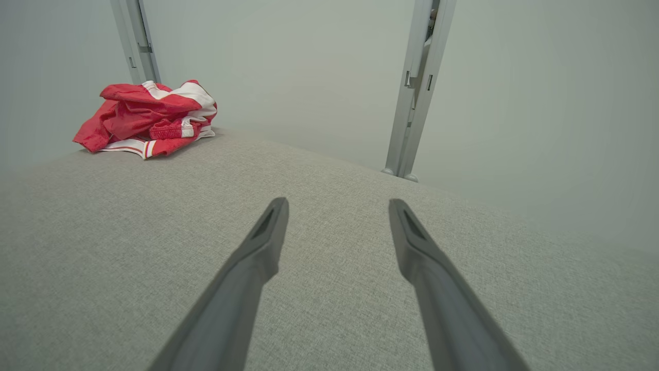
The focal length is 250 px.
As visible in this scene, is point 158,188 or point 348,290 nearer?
point 348,290

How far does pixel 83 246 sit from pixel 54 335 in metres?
0.10

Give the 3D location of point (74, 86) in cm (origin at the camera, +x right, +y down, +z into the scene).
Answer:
(-79.0, -30.0, 74.8)

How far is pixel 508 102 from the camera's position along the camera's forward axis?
1.813 feet

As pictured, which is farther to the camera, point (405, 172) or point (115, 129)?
point (405, 172)

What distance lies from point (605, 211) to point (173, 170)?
89.1 centimetres

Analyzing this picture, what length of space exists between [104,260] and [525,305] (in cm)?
40.1

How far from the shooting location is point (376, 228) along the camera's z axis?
11.69 inches

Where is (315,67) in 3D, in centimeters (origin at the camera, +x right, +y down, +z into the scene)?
(-3.8, -32.3, 71.0)

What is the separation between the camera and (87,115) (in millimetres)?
797

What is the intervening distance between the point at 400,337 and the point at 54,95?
3.544 feet

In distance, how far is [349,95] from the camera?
70.3 cm

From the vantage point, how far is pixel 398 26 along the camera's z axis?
0.58 metres

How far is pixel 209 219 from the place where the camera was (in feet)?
0.97

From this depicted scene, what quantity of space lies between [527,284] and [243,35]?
34.77 inches

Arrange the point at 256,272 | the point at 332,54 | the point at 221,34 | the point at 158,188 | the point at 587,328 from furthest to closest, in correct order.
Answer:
1. the point at 221,34
2. the point at 332,54
3. the point at 158,188
4. the point at 587,328
5. the point at 256,272

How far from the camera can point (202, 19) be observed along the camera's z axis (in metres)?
0.80

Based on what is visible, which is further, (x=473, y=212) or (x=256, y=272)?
(x=473, y=212)

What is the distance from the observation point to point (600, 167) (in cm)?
52.6

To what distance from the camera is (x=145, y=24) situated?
0.91 metres

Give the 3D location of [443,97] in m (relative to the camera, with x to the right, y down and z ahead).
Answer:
(0.273, -0.205, 0.606)

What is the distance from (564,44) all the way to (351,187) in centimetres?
51.6

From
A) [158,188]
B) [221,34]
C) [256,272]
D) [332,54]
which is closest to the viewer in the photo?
[256,272]
